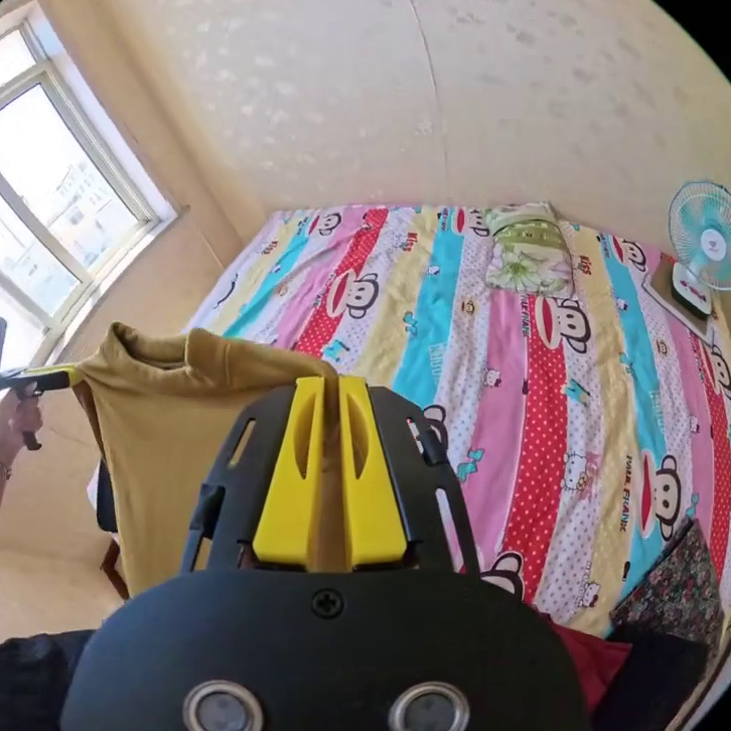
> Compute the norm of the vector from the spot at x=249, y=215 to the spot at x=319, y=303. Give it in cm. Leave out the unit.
108.7
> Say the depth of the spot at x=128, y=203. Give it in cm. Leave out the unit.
132.2
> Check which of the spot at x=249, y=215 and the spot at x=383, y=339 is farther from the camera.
spot at x=249, y=215
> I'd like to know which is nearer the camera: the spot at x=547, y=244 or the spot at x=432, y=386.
spot at x=432, y=386
